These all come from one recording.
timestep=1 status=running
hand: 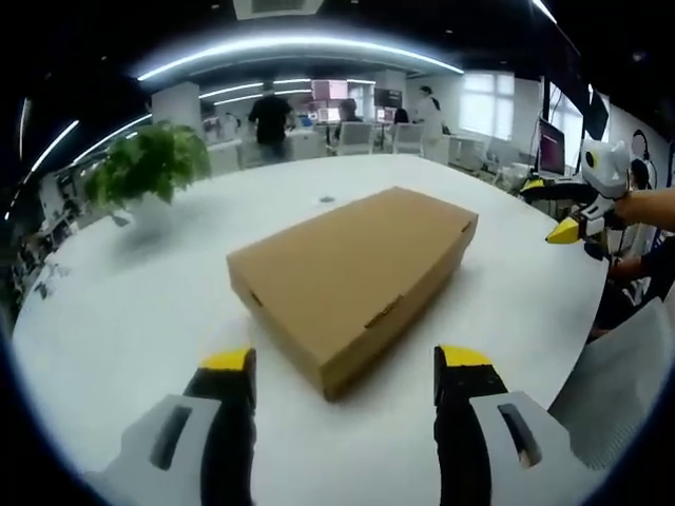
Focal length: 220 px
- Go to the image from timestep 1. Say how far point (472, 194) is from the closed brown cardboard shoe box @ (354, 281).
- 64.9 centimeters
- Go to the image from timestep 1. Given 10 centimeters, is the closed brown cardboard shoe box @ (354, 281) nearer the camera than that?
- nope
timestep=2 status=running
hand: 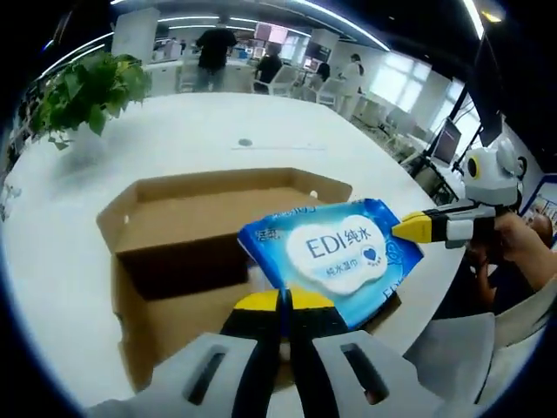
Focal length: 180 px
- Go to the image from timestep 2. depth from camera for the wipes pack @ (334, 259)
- 13.9 centimeters
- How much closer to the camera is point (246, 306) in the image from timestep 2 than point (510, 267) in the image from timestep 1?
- 23.4 centimeters
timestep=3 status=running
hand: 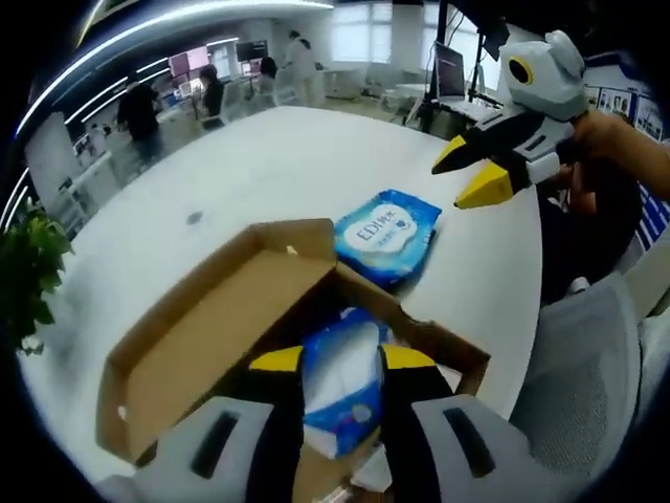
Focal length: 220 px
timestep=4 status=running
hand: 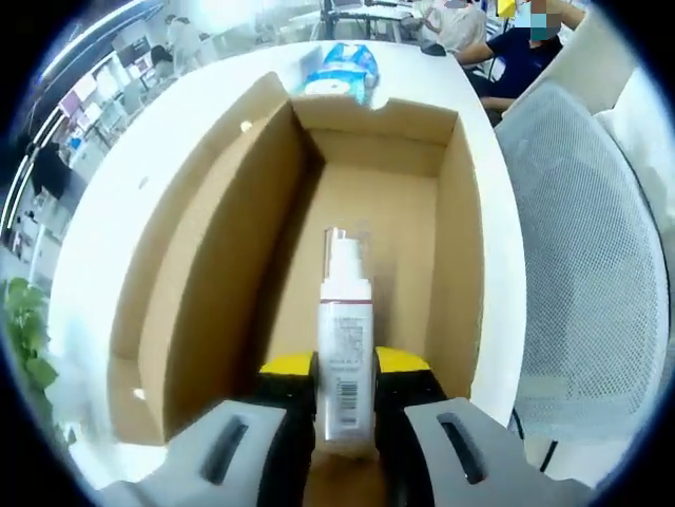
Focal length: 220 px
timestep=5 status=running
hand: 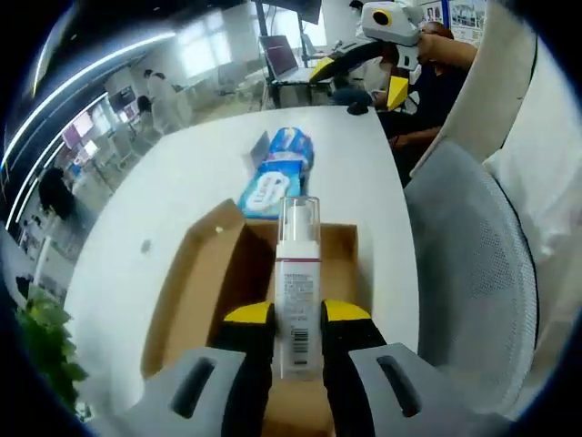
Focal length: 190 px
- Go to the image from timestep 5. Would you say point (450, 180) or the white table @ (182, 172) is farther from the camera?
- the white table @ (182, 172)
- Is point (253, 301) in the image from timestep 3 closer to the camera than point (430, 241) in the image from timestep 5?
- yep
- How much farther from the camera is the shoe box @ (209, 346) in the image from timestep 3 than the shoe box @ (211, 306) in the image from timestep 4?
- 3.6 centimeters
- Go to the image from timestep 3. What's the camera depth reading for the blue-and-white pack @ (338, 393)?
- 14.9 centimeters
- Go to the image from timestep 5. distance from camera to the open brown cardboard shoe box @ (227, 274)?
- 21.9 centimeters
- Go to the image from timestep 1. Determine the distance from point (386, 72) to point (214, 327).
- 671.1 centimeters
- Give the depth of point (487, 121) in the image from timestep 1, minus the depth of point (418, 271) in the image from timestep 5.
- 331.1 centimeters
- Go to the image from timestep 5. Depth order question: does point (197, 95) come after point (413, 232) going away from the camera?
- yep
